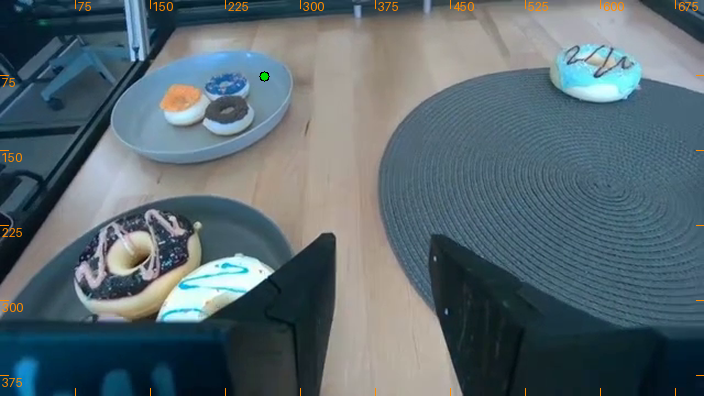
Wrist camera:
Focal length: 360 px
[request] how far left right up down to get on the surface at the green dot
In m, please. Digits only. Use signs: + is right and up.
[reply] (-0.116, 0.040)
